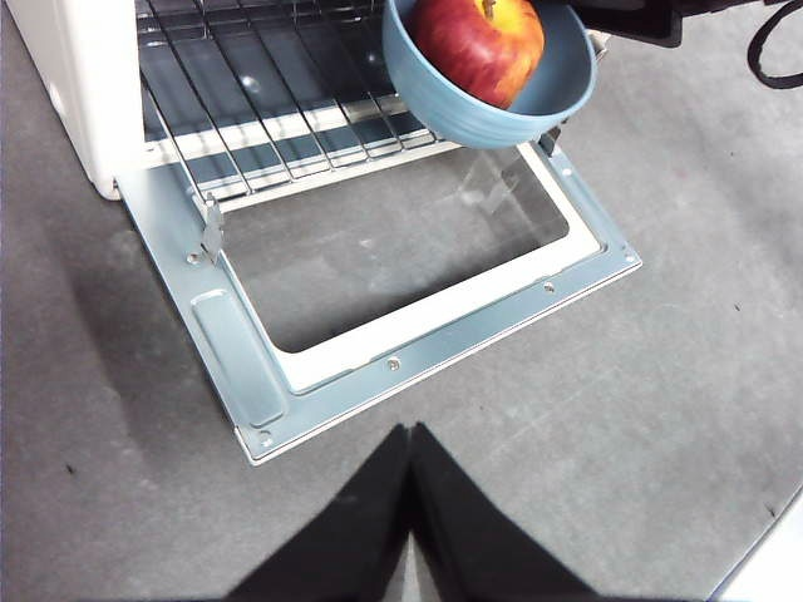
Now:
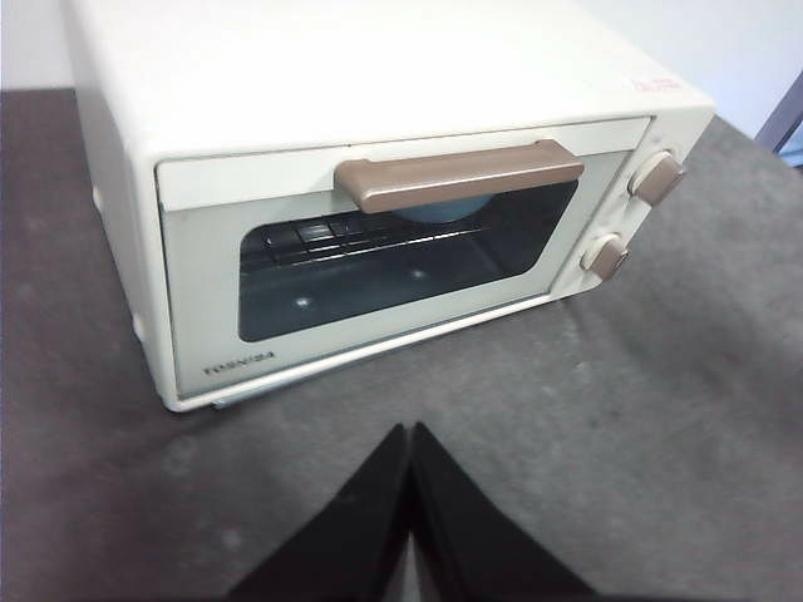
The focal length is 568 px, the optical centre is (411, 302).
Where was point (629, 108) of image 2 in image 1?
out of view
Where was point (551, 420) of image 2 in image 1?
[505, 230]
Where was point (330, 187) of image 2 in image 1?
out of view
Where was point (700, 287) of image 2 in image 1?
[661, 102]
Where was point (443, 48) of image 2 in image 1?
out of view
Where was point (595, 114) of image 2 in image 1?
out of view
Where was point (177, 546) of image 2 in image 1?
[131, 337]
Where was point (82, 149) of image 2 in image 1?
out of view
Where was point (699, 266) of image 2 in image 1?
[663, 79]
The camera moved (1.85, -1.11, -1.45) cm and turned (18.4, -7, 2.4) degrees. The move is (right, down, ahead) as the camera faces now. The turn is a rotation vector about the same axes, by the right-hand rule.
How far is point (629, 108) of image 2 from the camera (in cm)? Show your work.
In image 1: out of view, so can't triangulate
Depth by eye ≈ 33.7 cm
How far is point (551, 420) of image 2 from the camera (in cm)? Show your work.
In image 1: (505, 230)
Lens distortion: small
Without the rotation = (505, 230) rotated by (-18.4, 7, -2.4) degrees = (581, 409)
Disparity in x = 581 − 551 = 30 px
Pixels from centre = 581 − 411 = 170 px
Depth = (focal length × move right − pixels from centre × move ahead) / disparity = (568 × 1.85 − 170 × (-1.45)) / 30 = (1050.8 − (-246.5)) / 30 = 1297.3 / 30 = 43.2 cm
